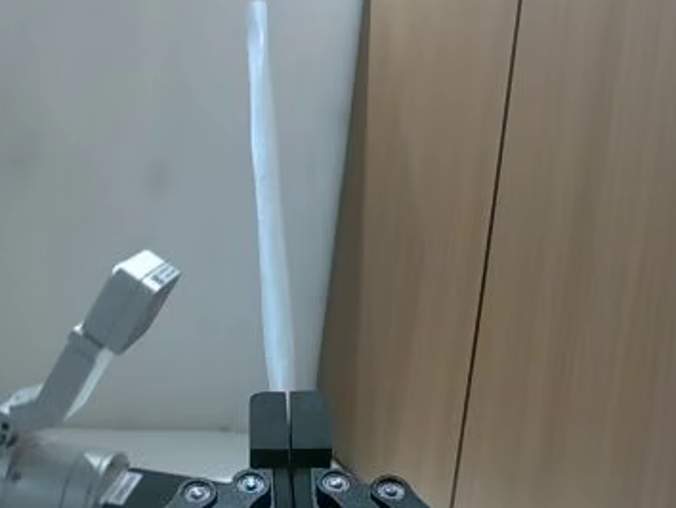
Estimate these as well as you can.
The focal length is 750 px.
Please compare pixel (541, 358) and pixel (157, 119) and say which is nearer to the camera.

Pixel (541, 358).

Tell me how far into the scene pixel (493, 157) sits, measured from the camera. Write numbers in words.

Seven hundred ten millimetres.

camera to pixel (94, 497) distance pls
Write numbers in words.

Three hundred seventy millimetres.

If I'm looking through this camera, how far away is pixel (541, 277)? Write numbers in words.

Six hundred forty-four millimetres.

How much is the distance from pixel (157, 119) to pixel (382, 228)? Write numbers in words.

Two hundred ninety-seven millimetres.

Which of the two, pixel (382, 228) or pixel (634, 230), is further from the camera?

Pixel (382, 228).

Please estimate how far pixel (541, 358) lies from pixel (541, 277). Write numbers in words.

Sixty-six millimetres.

